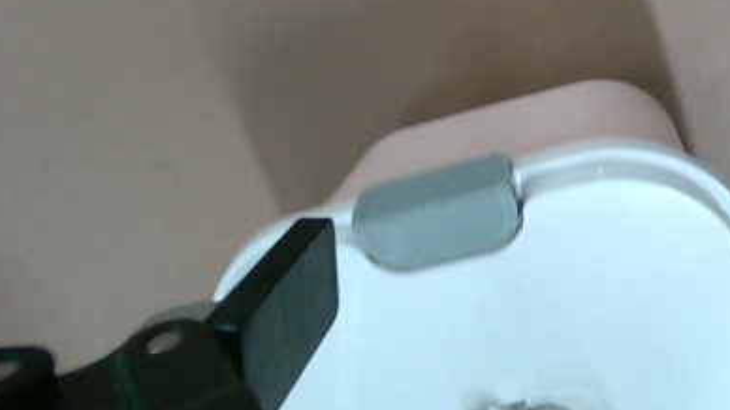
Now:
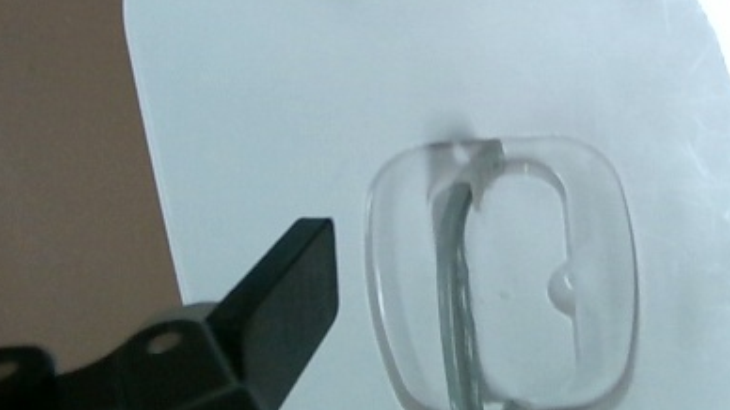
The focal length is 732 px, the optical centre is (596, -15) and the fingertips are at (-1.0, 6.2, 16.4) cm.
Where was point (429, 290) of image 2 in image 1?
out of view
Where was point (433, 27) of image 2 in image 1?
[448, 335]
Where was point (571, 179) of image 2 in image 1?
out of view
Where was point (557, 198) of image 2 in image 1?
out of view
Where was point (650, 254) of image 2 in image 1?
out of view
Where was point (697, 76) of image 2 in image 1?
[667, 333]
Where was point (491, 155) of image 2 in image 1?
out of view
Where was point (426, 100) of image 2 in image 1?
[455, 385]
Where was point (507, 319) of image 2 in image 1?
out of view
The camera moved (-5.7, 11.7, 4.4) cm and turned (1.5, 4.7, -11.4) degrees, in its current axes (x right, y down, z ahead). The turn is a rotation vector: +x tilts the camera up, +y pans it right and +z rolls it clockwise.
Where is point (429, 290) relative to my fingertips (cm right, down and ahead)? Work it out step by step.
Match in image 1: out of view, so can't triangulate
Depth ≈ 26.8 cm
Right of the camera ≈ -6.2 cm
Down from the camera ≈ 11.3 cm
Offset = (right, down, depth) - fingertips = (-6.2, 11.3, 26.8) - (-1.0, 6.2, 16.4) = (-5.2, 5.1, 10.4) cm
If I closed now, would that point be between the fingertips? no
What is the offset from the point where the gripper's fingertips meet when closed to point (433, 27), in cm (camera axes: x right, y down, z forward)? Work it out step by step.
Match in image 1: (448, 335)
Lens distortion: small
With the camera's turn undone = (448, 335) rotated by (-1.5, -4.7, 11.4) degrees = (311, 324)
Shift in y = 324 - 27 = 297 px
Pixels from centre = 324 - (-15) = 339 px
Depth = (focal length × move down - pixels from centre × move ahead) / shift = (732 × 11.7 - 339 × 4.4) / 297 = (8564.4 - 1491.6) / 297 = 7072.8 / 297 = 23.8 cm
Right of the camera = (x - centre x) × depth / focal length = (433 - 596) × 23.8 / 732 = -5.3 cm
Down from the camera = (y - centre y) × depth / focal length = (27 - (-15)) × 23.8 / 732 = 1.4 cm
Offset = (right, down, depth) - fingertips = (-5.3, 1.4, 23.8) - (-1.0, 6.2, 16.4) = (-4.3, -4.8, 7.4) cm
If I closed now, would that point be between the fingertips? no
